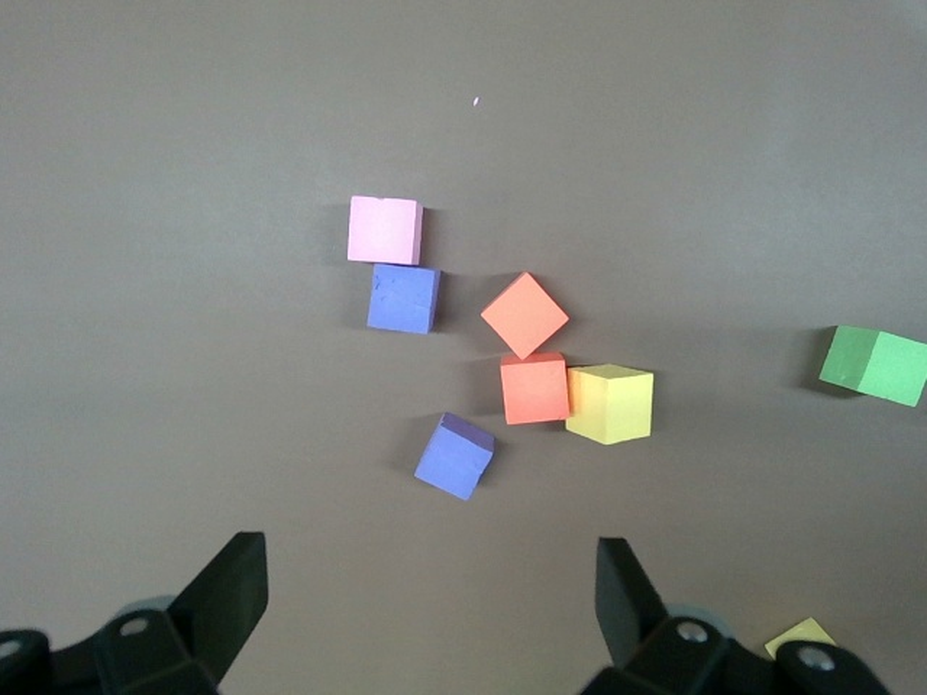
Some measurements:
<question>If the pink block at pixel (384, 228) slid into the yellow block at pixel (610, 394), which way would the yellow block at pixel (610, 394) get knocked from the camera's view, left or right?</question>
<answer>Right.</answer>
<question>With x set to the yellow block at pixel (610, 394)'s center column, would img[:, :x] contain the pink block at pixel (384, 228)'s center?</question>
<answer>Yes.</answer>
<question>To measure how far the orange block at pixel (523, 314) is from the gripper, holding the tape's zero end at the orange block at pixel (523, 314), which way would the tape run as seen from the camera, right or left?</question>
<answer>Left.</answer>
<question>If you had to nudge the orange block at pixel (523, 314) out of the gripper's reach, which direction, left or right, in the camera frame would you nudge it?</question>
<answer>Right.</answer>
